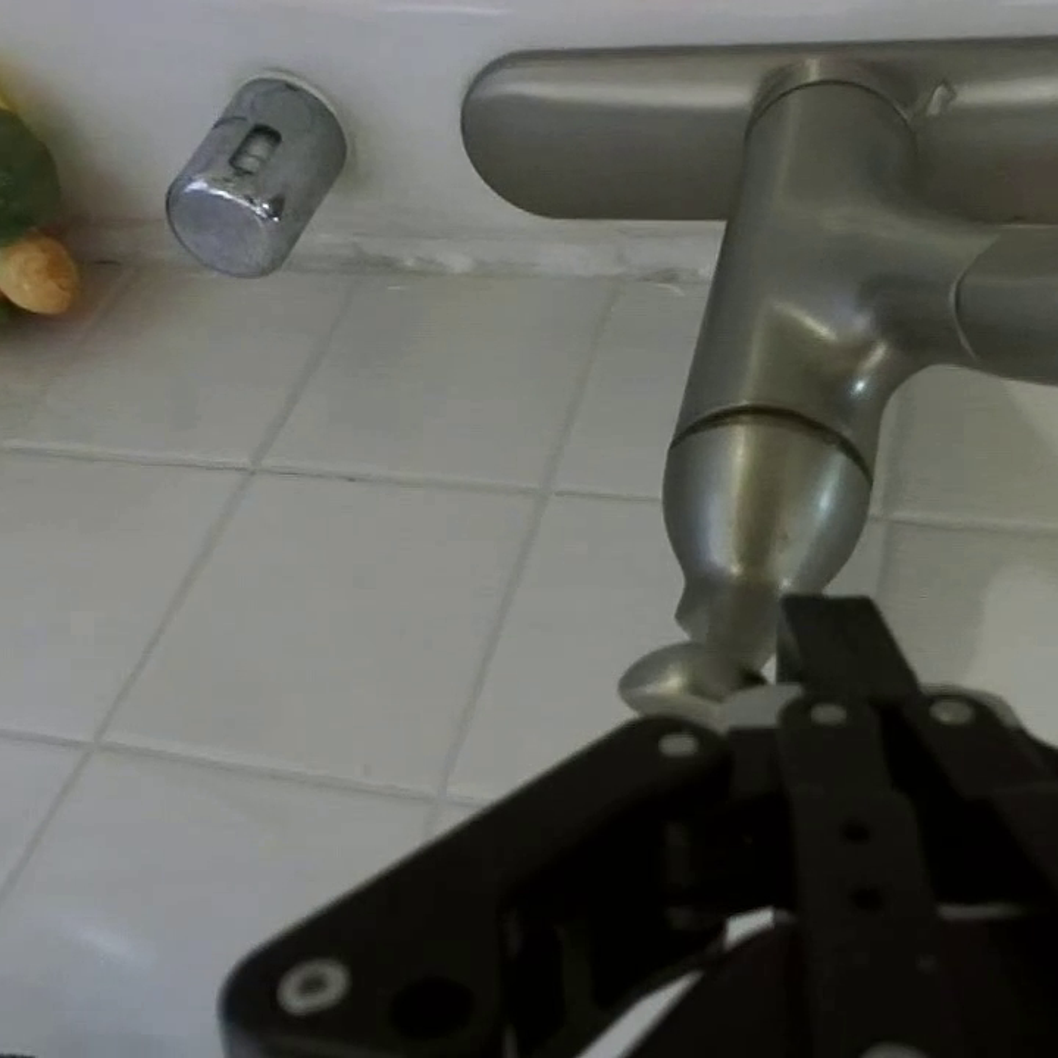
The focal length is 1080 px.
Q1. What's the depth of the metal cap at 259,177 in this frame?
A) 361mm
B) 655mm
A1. A) 361mm

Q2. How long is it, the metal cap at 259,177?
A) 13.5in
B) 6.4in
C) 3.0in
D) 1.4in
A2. C) 3.0in

